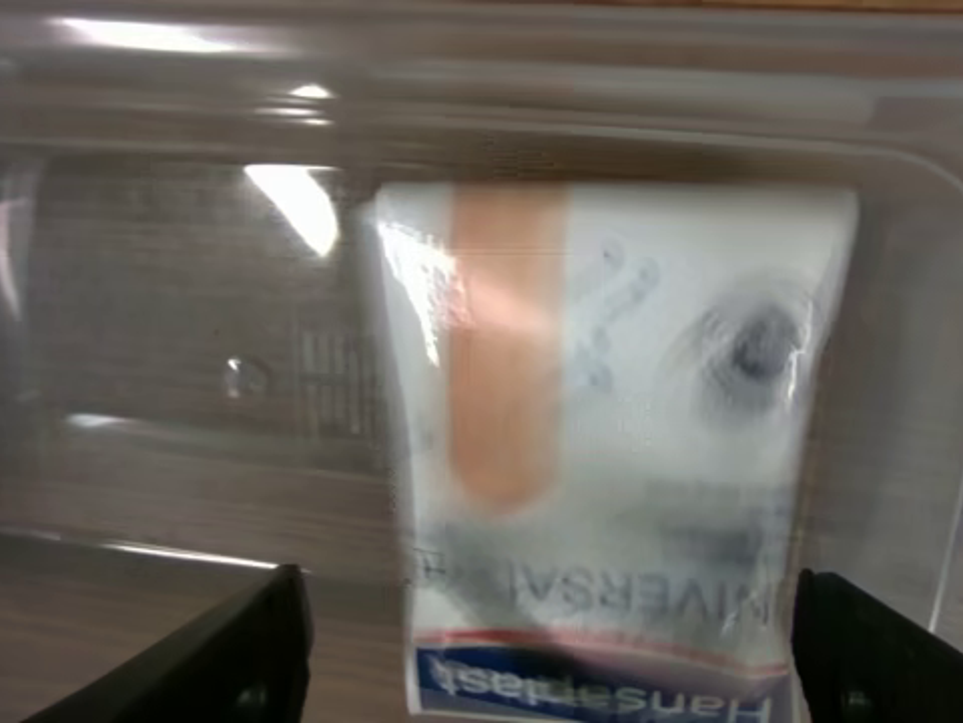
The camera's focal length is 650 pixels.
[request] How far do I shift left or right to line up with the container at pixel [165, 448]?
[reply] 4.5 inches to the left
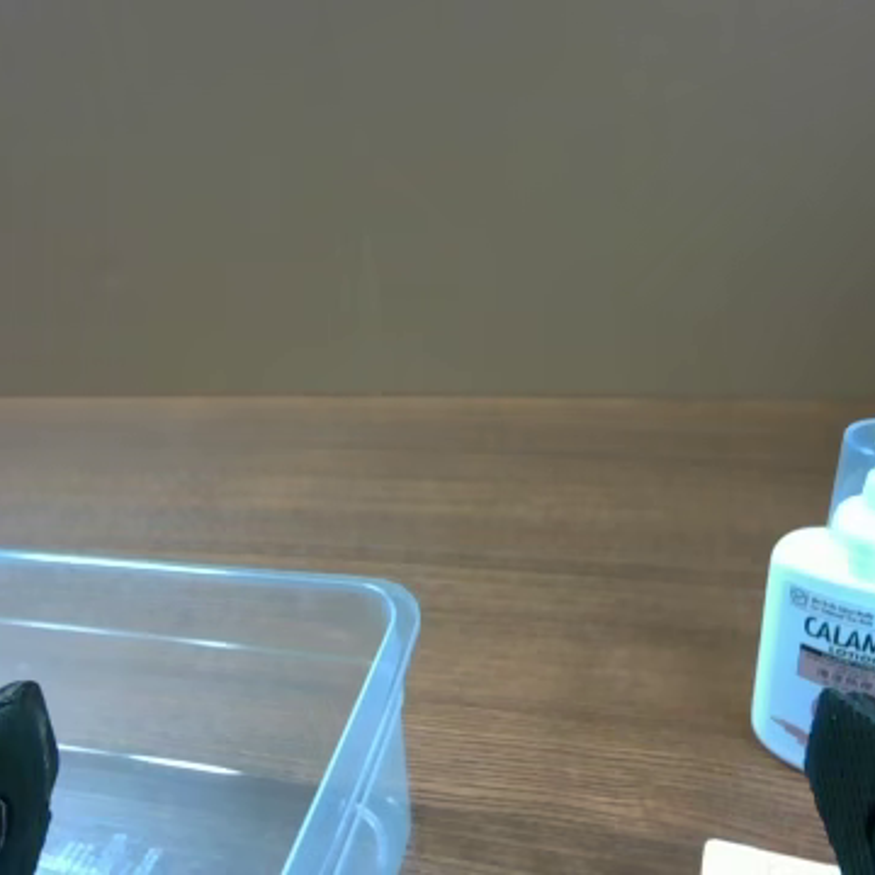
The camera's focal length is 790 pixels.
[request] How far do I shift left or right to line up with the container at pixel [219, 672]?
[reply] 3.6 inches to the left
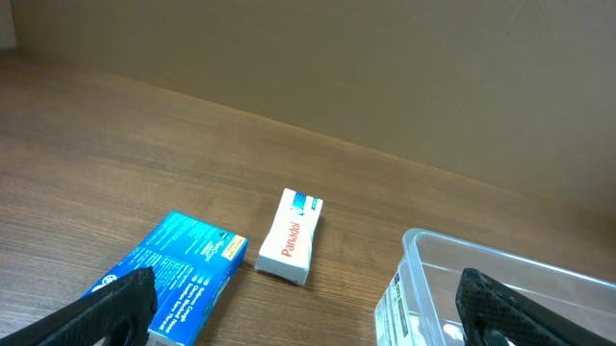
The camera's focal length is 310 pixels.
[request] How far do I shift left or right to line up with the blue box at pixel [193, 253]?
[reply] 3.7 inches to the left
